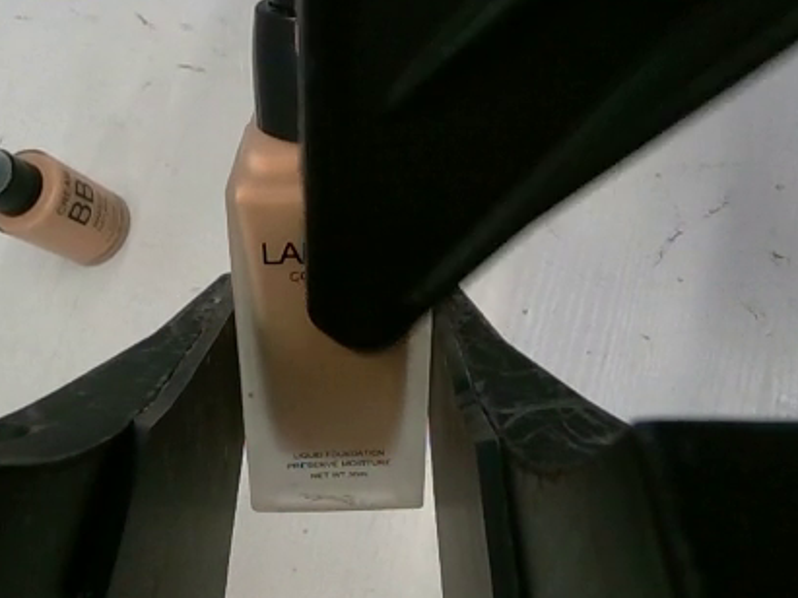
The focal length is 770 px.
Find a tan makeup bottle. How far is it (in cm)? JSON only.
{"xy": [39, 202], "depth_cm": 30.1}
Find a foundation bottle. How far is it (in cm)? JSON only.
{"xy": [332, 412], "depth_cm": 12.5}
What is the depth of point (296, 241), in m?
0.112
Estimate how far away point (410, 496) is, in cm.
13.5
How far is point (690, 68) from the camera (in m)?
0.084
